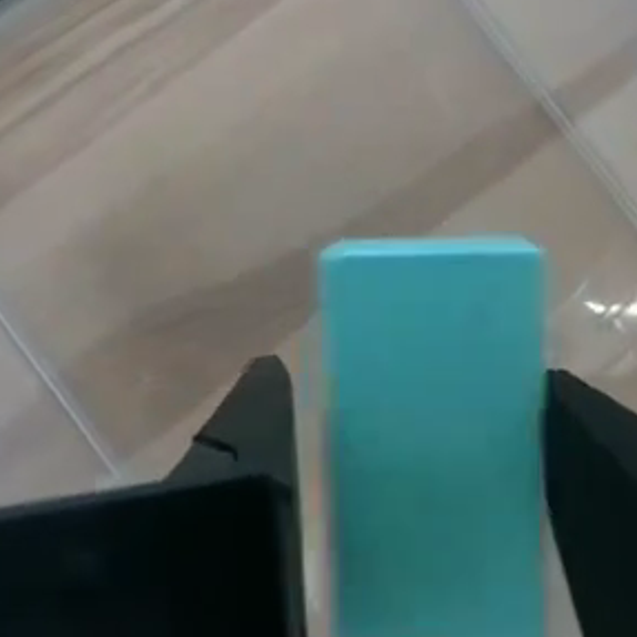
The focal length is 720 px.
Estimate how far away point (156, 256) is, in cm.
14.9
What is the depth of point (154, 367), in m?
0.147
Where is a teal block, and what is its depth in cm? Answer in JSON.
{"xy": [431, 300], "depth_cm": 9.5}
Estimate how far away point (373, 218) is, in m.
0.153
